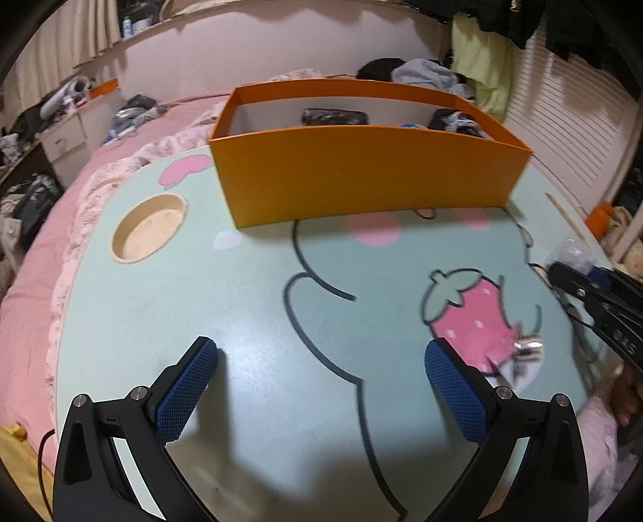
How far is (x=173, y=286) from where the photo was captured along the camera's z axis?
134mm

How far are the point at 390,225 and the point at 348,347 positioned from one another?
0.09 m

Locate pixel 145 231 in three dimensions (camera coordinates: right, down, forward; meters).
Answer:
(-0.151, -0.034, 0.175)

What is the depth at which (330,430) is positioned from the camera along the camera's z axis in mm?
91

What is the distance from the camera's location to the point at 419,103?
0.20m

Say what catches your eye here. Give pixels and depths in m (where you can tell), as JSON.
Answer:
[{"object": "small shiny metal bowl", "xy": [527, 353]}, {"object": "mint-green cartoon-printed lap table", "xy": [241, 305], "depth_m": 0.127}, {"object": "tall orange cardboard box", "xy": [362, 177], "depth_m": 0.140}]

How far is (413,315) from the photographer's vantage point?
12.4 centimetres

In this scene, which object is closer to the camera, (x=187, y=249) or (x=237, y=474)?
(x=237, y=474)

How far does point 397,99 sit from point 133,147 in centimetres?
99.8

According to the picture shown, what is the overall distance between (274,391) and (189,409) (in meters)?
0.04

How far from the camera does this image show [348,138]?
0.12 m

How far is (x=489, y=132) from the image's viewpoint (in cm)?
17.0

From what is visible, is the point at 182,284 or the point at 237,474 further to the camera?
the point at 182,284

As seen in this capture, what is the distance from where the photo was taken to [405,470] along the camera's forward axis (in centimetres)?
7.8

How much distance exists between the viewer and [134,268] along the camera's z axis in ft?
0.46

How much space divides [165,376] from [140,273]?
100mm

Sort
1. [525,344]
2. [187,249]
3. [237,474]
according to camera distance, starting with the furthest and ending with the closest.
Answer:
[187,249] > [525,344] > [237,474]

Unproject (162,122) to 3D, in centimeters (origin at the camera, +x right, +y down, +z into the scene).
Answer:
(-72.4, -68.2, 82.5)
